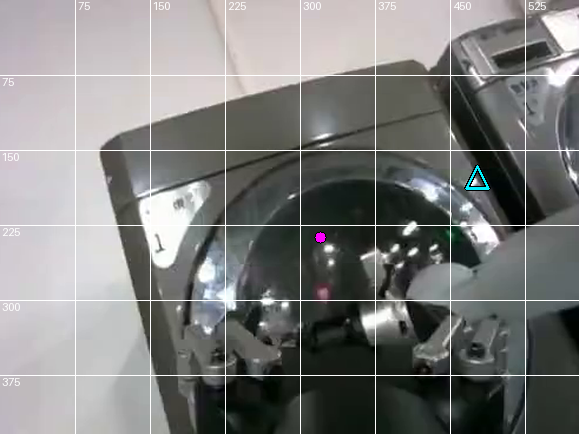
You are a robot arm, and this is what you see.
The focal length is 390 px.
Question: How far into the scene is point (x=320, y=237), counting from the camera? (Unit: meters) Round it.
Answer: Point (x=320, y=237) sits about 0.71 m away.

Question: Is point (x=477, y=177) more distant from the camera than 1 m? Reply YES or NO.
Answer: NO

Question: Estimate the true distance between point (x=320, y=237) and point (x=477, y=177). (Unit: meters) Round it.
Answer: About 0.36 m.

